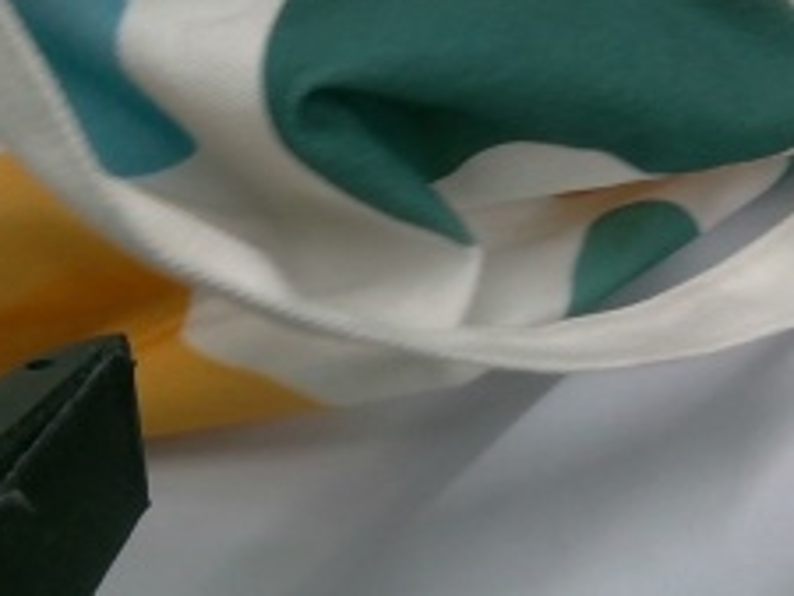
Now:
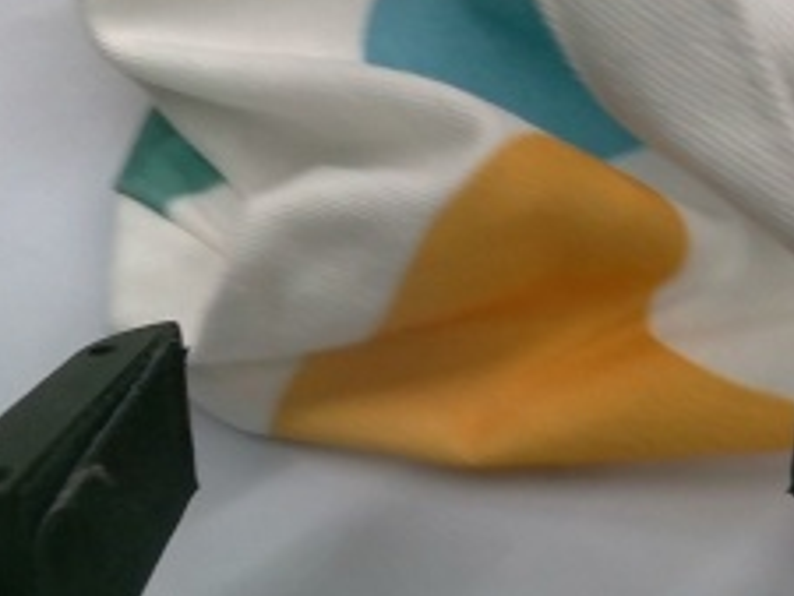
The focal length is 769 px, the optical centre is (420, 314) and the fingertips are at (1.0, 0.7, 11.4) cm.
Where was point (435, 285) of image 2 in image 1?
out of view
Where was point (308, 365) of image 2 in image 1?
out of view
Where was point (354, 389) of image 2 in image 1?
out of view
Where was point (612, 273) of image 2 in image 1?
[130, 272]
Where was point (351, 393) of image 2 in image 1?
out of view
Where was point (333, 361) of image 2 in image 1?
out of view
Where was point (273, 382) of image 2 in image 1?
out of view
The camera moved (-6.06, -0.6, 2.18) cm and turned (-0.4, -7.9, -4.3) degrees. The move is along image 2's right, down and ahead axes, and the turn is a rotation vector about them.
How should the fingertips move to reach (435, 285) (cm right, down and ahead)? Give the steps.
Same point in image 1: out of view, so can't triangulate
Depth by eye ≈ 10.4 cm
Right of the camera = (x − centre x) × depth ÷ focal length = (435 − 420) × 10.4 ÷ 769 = 0.2 cm
Down from the camera = (y − centre y) × depth ÷ focal length = (285 − 314) × 10.4 ÷ 769 = -0.4 cm
From the fingertips = (right, down, depth) − fingertips = (0.2, -0.4, 10.4) − (1.0, 0.7, 11.4) = (-0.8, -1.1, -1.0) cm
Would the fingertips close on that exact spot? maybe
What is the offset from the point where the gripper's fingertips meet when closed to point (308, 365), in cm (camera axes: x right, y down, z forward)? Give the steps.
Same point in image 1: out of view, so can't triangulate
Depth by eye ≈ 11.9 cm
Right of the camera = (x − centre x) × depth ÷ focal length = (308 − 420) × 11.9 ÷ 769 = -1.7 cm
Down from the camera = (y − centre y) × depth ÷ focal length = (365 − 314) × 11.9 ÷ 769 = 0.8 cm
From the fingertips = (right, down, depth) − fingertips = (-1.7, 0.8, 11.9) − (1.0, 0.7, 11.4) = (-2.7, 0.1, 0.5) cm
Would the fingertips close on that exact spot? maybe
